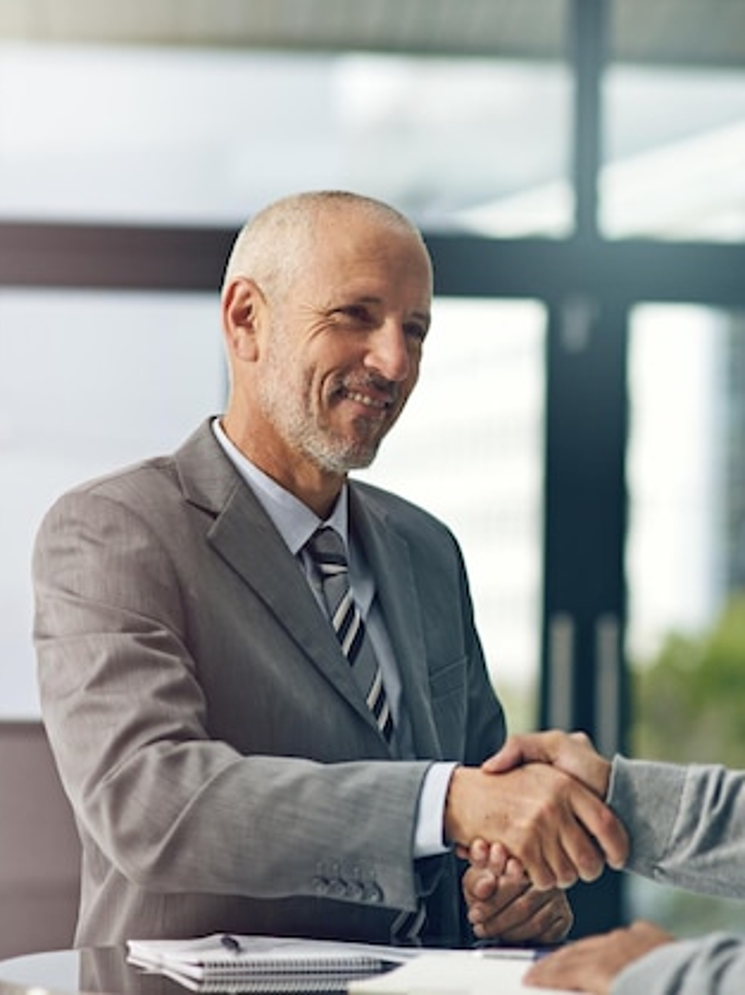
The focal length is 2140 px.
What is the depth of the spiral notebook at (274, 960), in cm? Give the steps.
Edge pixels: (126, 953), (421, 953)
Real size ~ 25.5 cm
Size in the image = 421 - 126 = 295 px
Distance = focal length * real size / size in the image = 2140 * 25.5 / 295 = 185.0 cm
